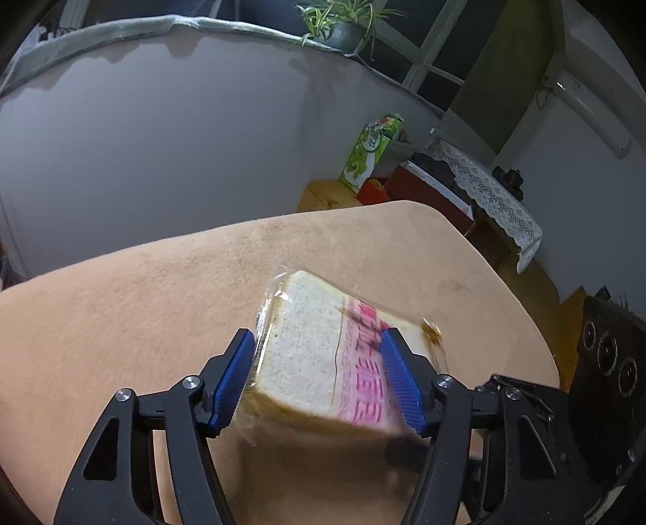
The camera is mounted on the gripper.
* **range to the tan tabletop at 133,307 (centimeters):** 12.3
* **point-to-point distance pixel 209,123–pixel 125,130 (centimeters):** 19.8
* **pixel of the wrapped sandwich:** 323,360
